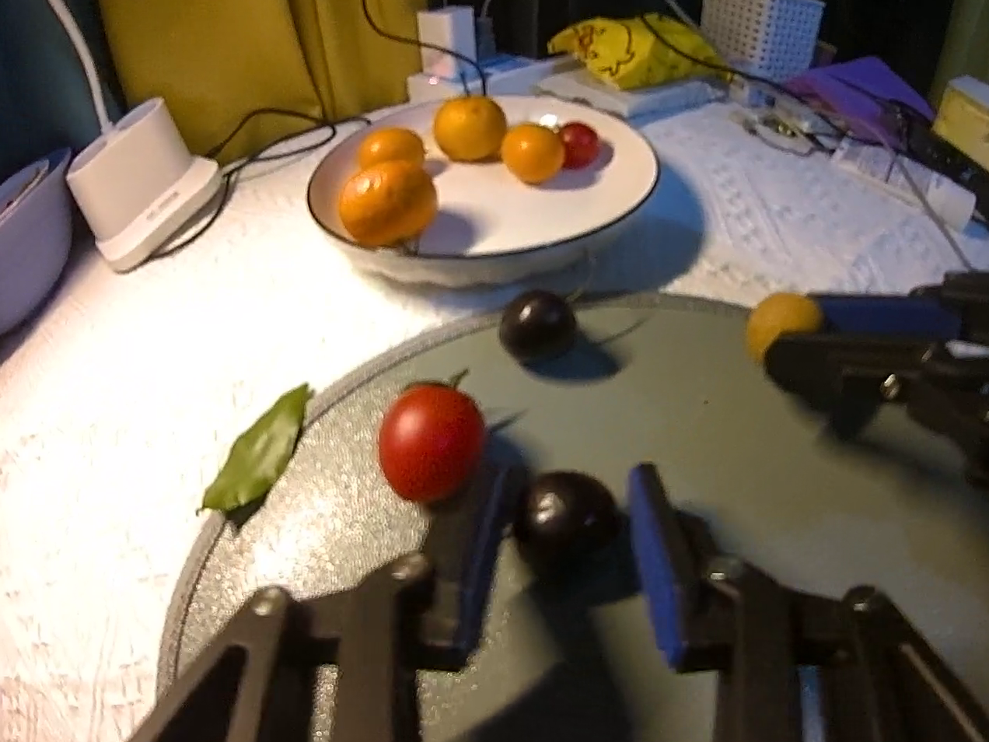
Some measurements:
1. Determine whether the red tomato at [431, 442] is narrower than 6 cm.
Yep.
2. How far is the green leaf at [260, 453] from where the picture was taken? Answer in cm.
13.7
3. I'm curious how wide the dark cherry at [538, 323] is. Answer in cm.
2.6
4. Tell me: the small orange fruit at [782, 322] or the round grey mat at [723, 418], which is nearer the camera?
small orange fruit
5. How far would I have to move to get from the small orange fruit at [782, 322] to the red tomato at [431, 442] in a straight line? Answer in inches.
4.1
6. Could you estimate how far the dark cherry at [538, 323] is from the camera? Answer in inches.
6.0
